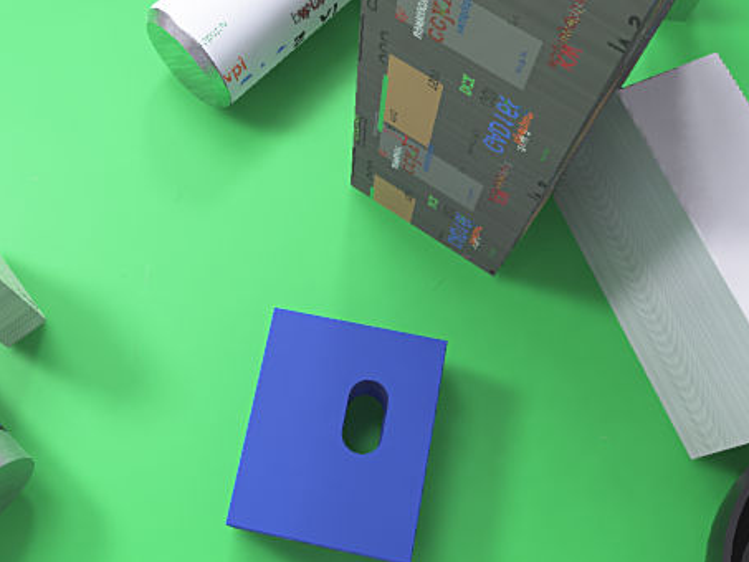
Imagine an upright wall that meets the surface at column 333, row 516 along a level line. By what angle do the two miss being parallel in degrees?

90°.

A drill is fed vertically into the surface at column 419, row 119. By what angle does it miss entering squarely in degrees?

90°.

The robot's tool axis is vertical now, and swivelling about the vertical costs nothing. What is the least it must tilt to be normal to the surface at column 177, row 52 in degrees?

89°.

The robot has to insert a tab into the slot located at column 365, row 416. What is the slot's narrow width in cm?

1.5 cm.

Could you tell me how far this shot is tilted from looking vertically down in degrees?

18°.

